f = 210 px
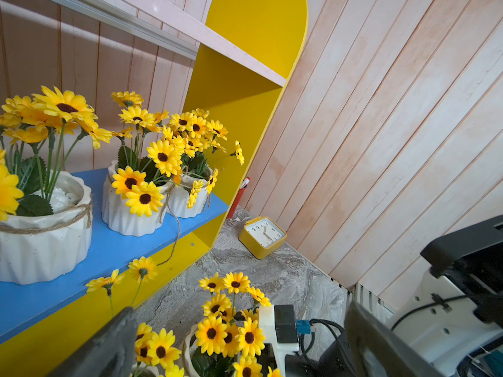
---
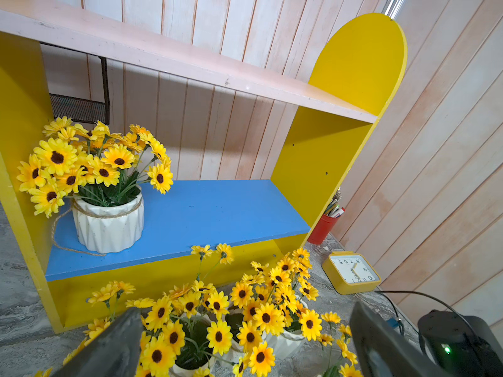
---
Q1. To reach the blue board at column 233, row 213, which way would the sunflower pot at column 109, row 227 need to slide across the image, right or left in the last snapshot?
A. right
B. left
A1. A

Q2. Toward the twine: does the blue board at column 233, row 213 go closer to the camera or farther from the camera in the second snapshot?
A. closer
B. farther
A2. A

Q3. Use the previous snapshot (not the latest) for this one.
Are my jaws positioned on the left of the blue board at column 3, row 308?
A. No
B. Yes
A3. A

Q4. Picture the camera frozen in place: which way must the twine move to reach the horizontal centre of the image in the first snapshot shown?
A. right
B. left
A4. A

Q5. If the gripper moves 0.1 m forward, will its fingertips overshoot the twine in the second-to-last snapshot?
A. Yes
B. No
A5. B

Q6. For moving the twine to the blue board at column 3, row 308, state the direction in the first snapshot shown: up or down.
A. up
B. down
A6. B

